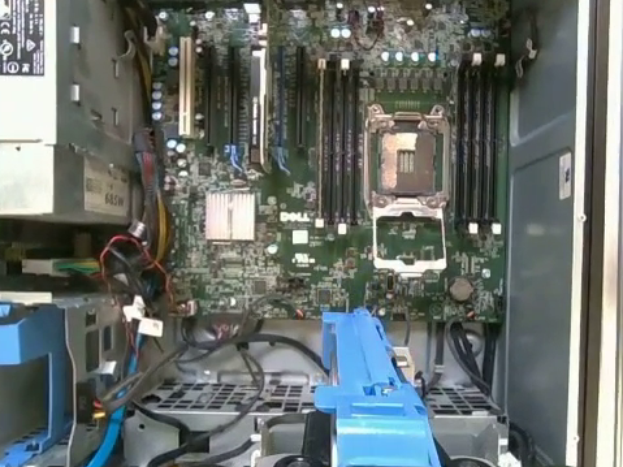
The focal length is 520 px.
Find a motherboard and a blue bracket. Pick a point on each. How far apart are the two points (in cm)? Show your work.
Motherboard: pixel (333, 128), depth ≈ 46.7 cm
Blue bracket: pixel (385, 449), depth ≈ 10.7 cm
Offset across the image ≈ 16.9 cm
Depth offset = 46.7 − 10.7 = 36.0 cm
Total distance = √(offset across the image² + depth offset²) = √(16.9² + 36.0²) = 39.8 cm
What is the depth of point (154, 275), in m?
0.438
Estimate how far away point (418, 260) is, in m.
0.458
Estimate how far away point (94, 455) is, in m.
0.360
